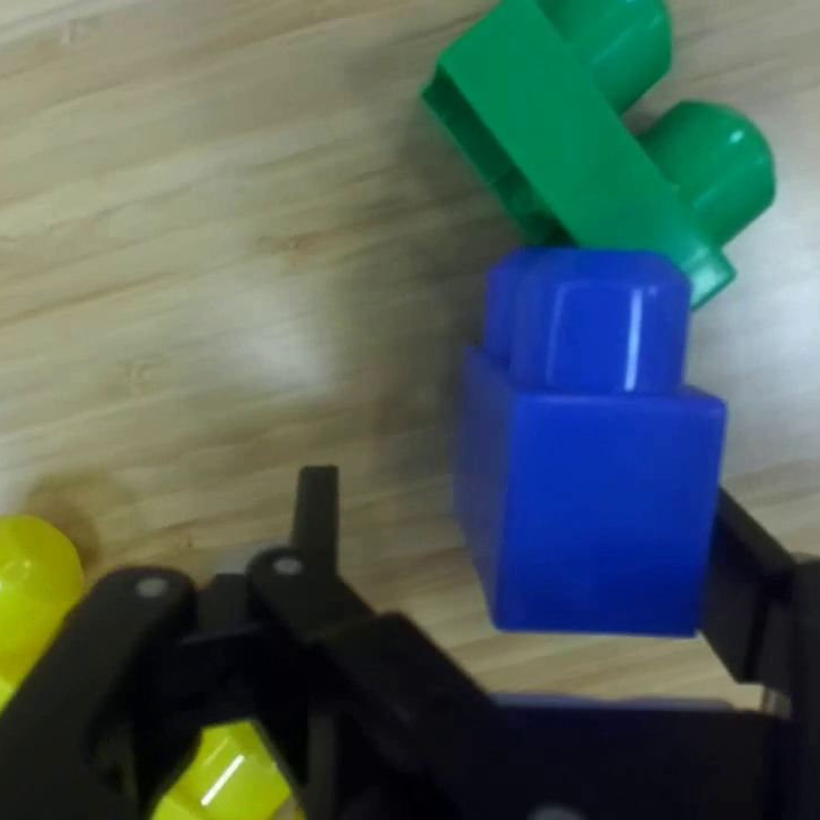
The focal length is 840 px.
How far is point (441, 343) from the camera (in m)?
0.179
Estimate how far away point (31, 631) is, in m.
0.173
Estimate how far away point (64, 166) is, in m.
0.170
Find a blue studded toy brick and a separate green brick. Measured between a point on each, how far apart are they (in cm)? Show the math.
Blue studded toy brick: pixel (587, 476), depth: about 12.3 cm
Separate green brick: pixel (541, 78), depth: about 12.9 cm
Difference in the image plane: about 6.1 cm
Depth difference = 12.9 - 12.3 = 0.6 cm
Distance = sqrt(difference in the image plane^2 + depth difference^2) = sqrt(6.1^2 + 0.6^2) = 6.1 cm
